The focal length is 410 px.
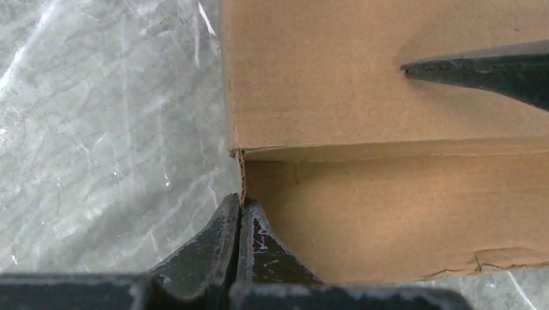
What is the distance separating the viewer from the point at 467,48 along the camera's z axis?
145mm

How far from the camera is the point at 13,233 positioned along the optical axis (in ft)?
0.575

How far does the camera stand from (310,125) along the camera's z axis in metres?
0.134

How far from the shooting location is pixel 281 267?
0.083 meters

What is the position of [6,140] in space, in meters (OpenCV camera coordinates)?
(-0.121, -0.007, 0.177)

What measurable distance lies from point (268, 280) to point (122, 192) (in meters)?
0.126

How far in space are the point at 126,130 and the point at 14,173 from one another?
5.3 cm

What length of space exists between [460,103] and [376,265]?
81 mm

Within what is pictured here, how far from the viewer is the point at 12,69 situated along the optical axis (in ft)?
0.587

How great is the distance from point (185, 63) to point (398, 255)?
0.436 ft

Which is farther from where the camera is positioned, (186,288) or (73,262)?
(73,262)

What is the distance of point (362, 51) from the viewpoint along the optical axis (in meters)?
0.139

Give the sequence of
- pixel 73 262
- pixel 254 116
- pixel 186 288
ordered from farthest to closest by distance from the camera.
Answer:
pixel 73 262
pixel 254 116
pixel 186 288

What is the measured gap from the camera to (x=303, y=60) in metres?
0.135

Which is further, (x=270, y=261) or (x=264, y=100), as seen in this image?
(x=264, y=100)

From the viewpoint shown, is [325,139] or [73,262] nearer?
[325,139]

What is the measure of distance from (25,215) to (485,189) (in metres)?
0.214

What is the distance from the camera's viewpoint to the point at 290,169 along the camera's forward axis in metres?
0.180

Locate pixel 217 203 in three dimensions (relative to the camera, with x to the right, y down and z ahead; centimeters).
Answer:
(-2.6, 2.3, 18.8)

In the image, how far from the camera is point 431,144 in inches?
6.12

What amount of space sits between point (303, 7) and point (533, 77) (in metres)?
0.074

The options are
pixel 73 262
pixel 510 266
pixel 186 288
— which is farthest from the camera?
pixel 510 266

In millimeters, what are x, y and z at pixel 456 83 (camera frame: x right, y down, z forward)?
(52, -20, 116)
